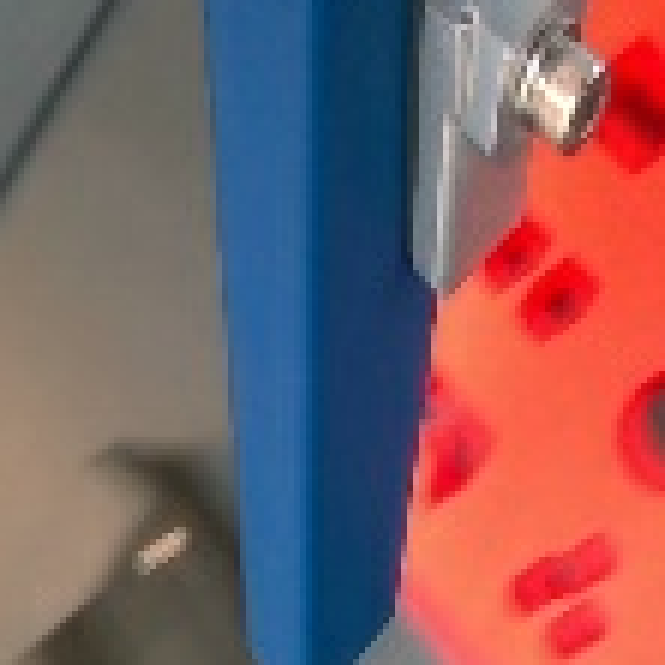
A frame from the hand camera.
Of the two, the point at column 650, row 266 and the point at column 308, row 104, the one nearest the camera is the point at column 308, row 104.
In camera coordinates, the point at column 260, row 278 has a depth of 13.7 cm.
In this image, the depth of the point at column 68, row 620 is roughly 48.4 cm.
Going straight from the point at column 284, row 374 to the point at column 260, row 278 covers 1.4 cm.
